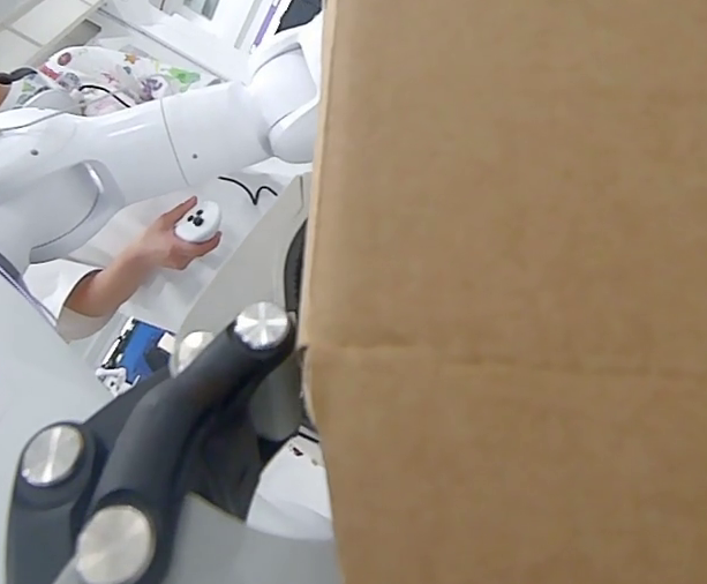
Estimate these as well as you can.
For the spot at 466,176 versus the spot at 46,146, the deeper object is the spot at 46,146.
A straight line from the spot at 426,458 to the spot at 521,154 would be 4 cm long.
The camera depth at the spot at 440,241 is 7 cm.
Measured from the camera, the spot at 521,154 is 8 cm away.
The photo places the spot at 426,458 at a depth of 6 cm.
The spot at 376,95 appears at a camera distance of 8 cm.
